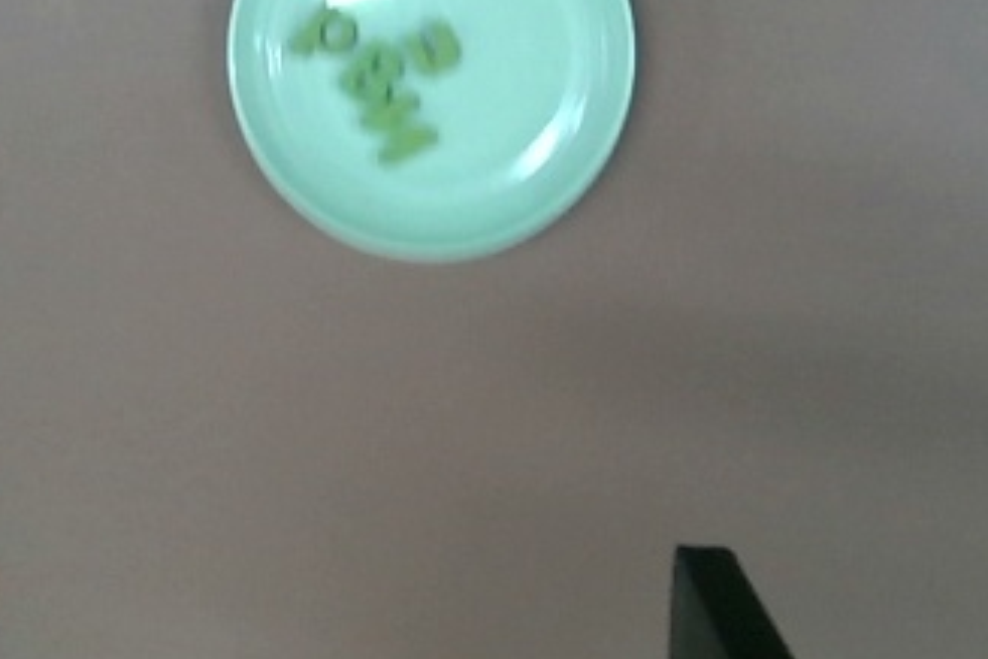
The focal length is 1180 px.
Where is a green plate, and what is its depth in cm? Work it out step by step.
Pixel: (548, 1)
Edge pixels: (228, 52), (636, 52)
Size in the image = 636 - 228 = 408 px
True size ≈ 20.1 cm
Distance = focal length · true size / size in the image = 1180 · 20.1 / 408 = 58.1 cm
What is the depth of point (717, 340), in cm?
61.1
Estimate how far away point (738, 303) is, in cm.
60.8
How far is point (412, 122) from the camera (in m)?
0.598
